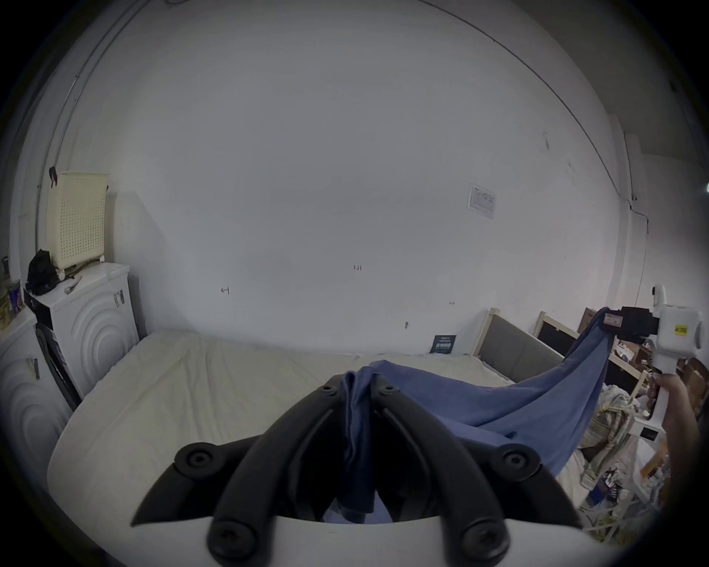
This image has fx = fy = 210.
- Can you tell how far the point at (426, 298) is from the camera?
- 112.5cm.
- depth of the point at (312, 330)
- 105.2cm.
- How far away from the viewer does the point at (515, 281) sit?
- 124.2cm.
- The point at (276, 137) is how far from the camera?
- 76.3cm.
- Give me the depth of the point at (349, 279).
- 101.5cm.
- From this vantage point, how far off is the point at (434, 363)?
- 108.7cm.
